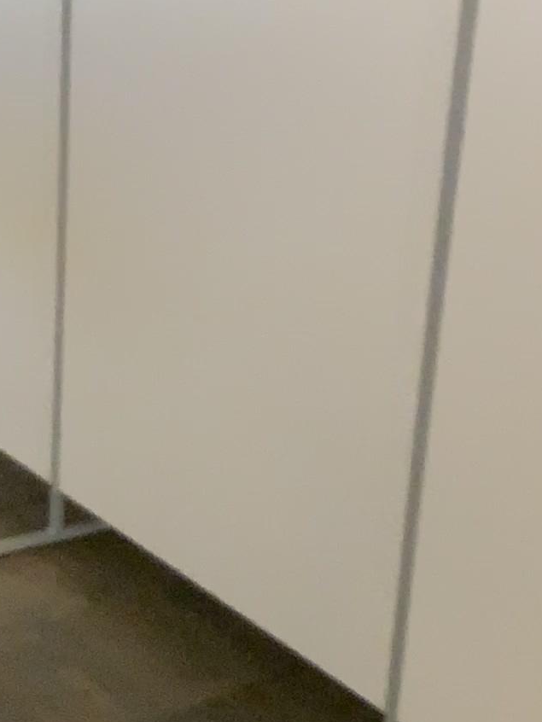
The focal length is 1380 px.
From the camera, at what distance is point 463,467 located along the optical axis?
2280mm

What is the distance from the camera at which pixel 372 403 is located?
2.44 metres

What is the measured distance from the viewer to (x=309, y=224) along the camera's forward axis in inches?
98.9

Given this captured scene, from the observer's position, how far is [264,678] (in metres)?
2.88

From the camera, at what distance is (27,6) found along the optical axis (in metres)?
3.22

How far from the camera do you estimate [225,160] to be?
269 cm

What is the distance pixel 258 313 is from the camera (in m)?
2.67

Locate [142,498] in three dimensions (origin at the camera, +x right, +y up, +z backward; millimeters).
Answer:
(-288, -311, -3111)

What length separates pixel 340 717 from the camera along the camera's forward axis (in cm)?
274

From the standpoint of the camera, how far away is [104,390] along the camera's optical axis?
3.17 m
